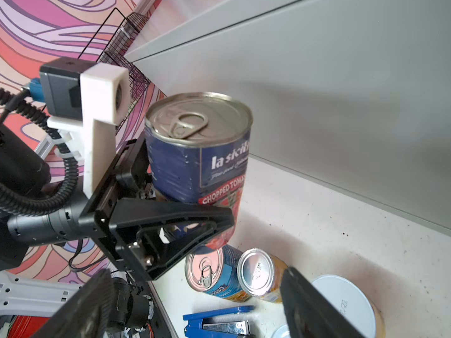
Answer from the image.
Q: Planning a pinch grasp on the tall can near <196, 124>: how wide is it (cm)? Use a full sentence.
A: The physical width of the tall can near <196, 124> comes out to 6.6 centimeters.
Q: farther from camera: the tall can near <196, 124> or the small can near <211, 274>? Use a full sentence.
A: Looking at the tall can near <196, 124> and the small can near <211, 274>, the one further back is the small can.
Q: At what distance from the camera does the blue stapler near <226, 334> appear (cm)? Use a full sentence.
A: From the viewpoint of this photo, the blue stapler near <226, 334> is 35.8 centimeters away.
